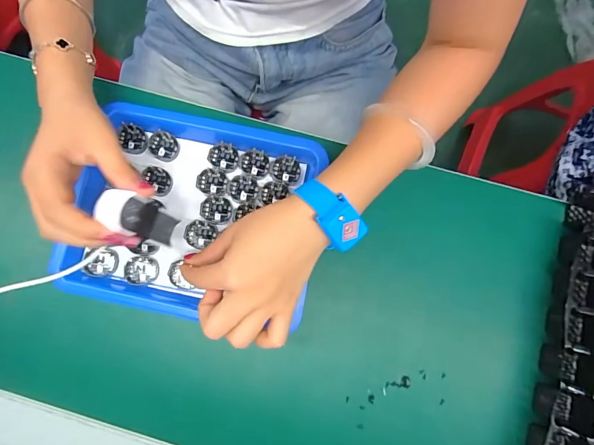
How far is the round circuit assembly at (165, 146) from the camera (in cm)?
36.9
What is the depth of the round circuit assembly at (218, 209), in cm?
35.5
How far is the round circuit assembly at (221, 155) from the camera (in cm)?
36.5
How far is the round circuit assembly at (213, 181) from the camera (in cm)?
36.0
